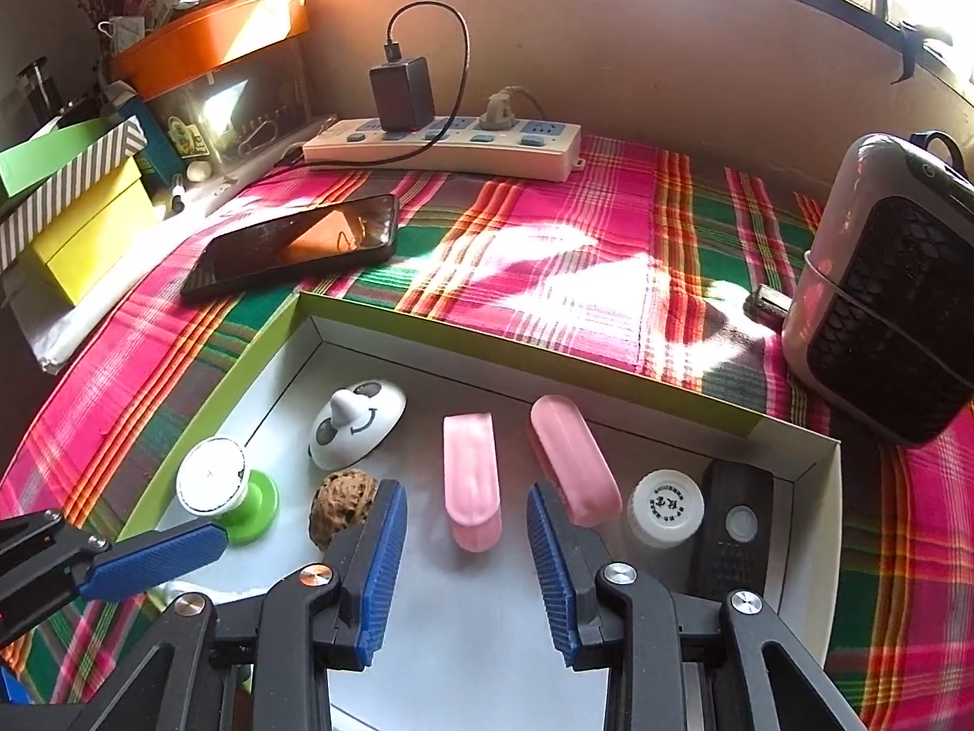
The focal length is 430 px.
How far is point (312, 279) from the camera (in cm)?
25.5
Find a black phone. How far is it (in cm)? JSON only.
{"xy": [347, 236], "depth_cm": 26.0}
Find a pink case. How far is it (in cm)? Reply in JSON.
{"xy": [471, 485], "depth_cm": 13.7}
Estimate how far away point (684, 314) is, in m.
0.205
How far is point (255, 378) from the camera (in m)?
0.178
